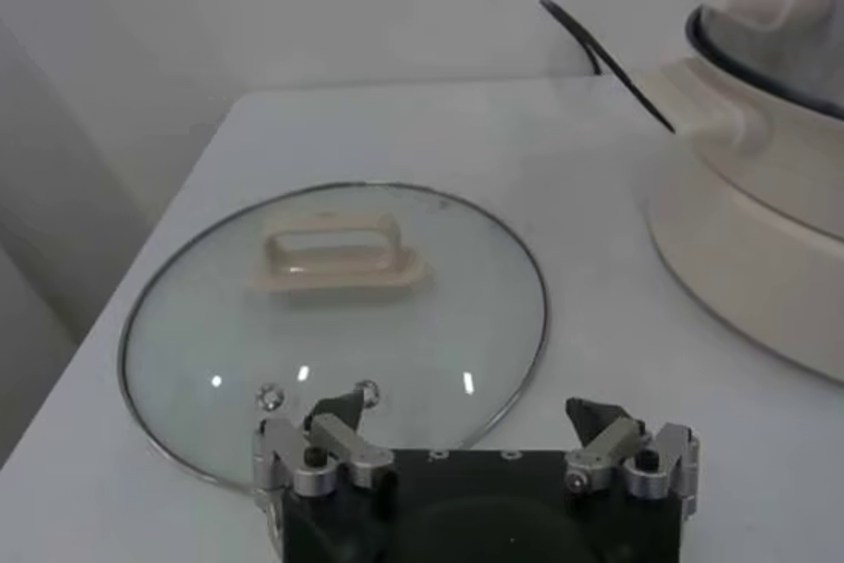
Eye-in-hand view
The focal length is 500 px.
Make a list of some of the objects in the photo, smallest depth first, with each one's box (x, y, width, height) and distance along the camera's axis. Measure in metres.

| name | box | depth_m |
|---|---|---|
| glass lid | [119, 184, 430, 304] | 0.329 |
| black power cord | [540, 0, 134, 133] | 0.537 |

